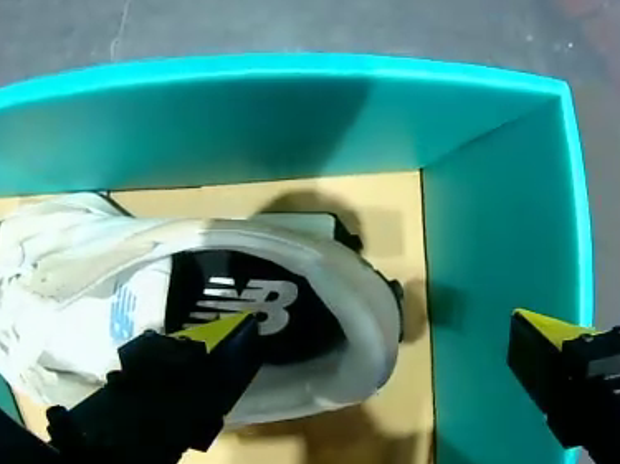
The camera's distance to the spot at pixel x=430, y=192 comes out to 208 millimetres.
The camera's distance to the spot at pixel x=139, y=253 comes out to 122 millimetres.
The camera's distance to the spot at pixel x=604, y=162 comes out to 249 millimetres.
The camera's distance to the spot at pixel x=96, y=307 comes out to 119 millimetres.
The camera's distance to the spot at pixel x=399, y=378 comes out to 223 millimetres.
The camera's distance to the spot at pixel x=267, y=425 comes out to 214 millimetres.
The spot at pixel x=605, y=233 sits 249 millimetres from the camera.
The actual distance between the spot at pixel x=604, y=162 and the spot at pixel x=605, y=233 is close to 73 millimetres.
